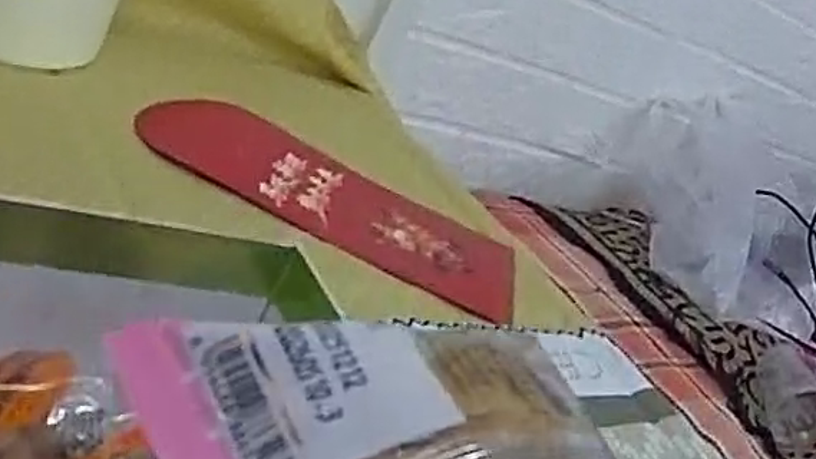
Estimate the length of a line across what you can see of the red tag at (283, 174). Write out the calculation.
Actual size ≈ 22.8 cm
Edge pixels: (150, 106), (512, 292)
Size in the image = √((512 - 150)² + (292 - 106)²) = 407 px
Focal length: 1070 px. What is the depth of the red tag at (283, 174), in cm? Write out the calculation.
Distance from the camera = focal length × actual size / size in the image = 1070 × 22.8 / 407 = 59.9 cm
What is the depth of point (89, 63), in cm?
59.7
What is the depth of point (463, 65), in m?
0.892
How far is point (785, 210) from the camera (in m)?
1.051
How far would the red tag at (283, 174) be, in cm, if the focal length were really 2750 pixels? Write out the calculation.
Distance from the camera = focal length × actual size / size in the image = 2750 × 22.8 / 407 = 154.1 cm
